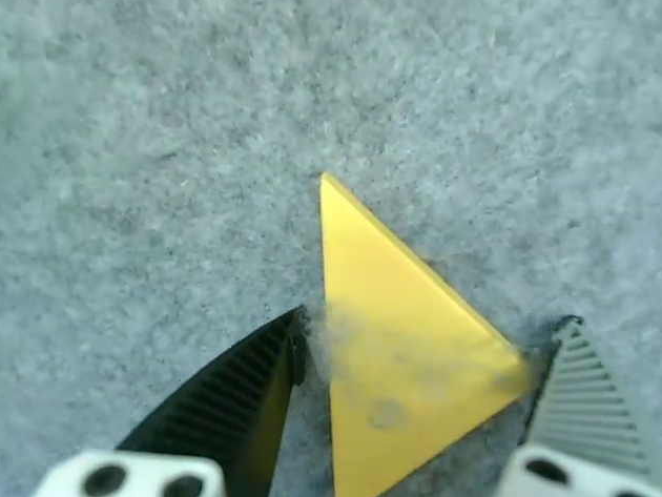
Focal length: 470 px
the yellow triangle at (x=400, y=357) distance from lens	10.4 cm.
lens-to-spot at pixel (x=222, y=120) distance	9.4 cm.
the spot at pixel (x=190, y=76) depth value	9.1 cm.
